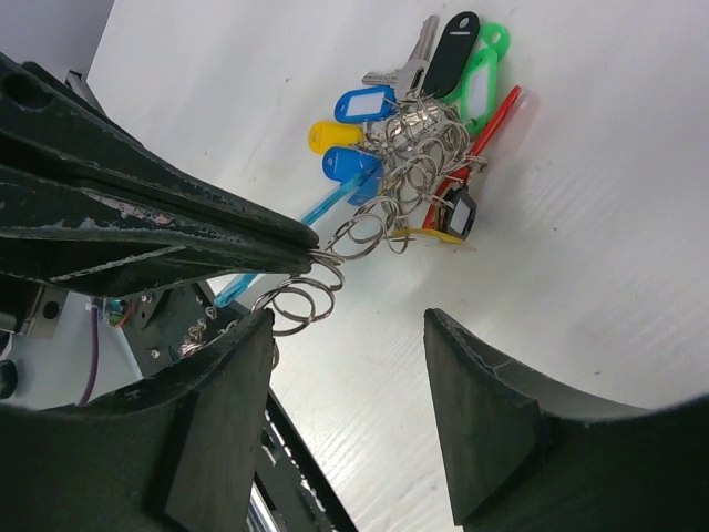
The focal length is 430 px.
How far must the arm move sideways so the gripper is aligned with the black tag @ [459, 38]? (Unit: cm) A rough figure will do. 6 centimetres to the right, roughly.
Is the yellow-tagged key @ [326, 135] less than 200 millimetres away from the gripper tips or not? yes
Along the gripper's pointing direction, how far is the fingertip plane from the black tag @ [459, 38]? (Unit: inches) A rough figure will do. About 6 inches, forward only.
